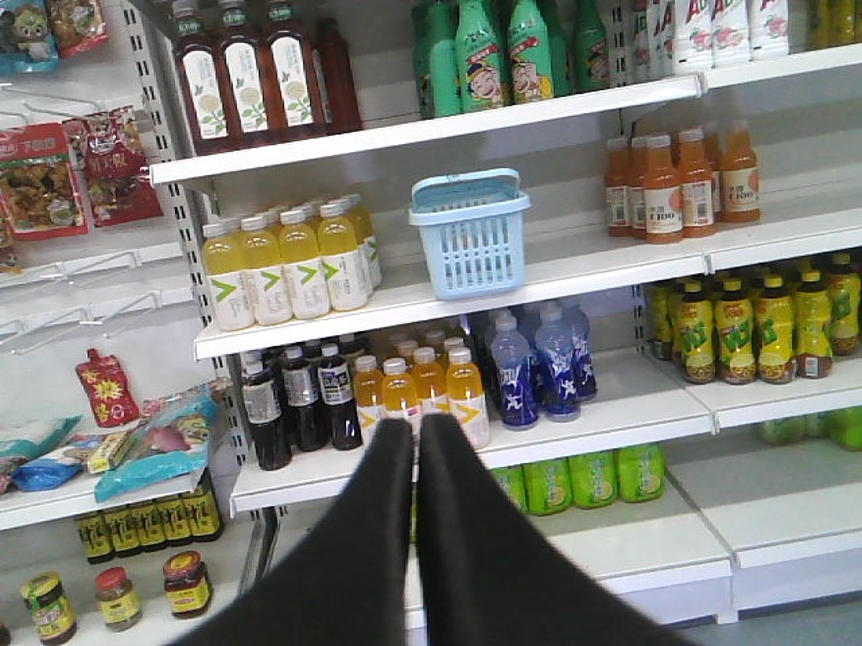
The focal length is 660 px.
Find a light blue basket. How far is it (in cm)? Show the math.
Location: (465, 214)
Endpoints: (422, 241), (522, 227)
Span in the image = sqrt((522 - 422)**2 + (241 - 227)**2) = 101 px
Real span ~ 16.2 cm
Distance = focal length * real span / span in the image = 660 * 16.2 / 101 = 105.9 cm
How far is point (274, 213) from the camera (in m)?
1.170
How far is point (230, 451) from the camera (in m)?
1.530
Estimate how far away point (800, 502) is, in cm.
130.1
